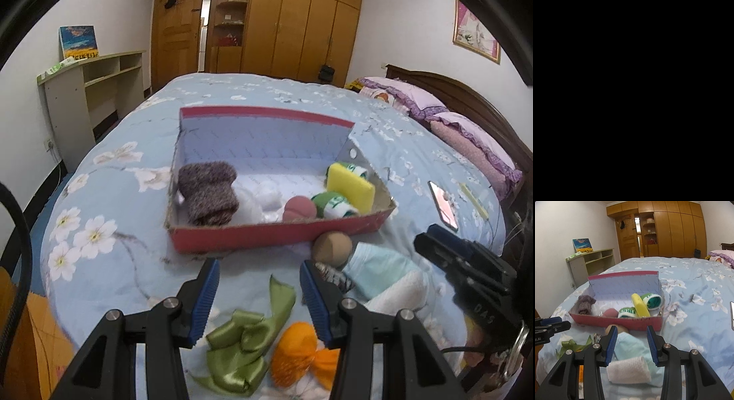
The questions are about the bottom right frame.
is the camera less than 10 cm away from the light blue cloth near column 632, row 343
no
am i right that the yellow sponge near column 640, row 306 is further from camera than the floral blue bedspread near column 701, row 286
no
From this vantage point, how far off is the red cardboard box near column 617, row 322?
around 21.2 cm
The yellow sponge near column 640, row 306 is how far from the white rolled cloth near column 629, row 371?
around 13.8 cm
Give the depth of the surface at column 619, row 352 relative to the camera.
around 16.4 cm
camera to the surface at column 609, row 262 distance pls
around 220.8 cm
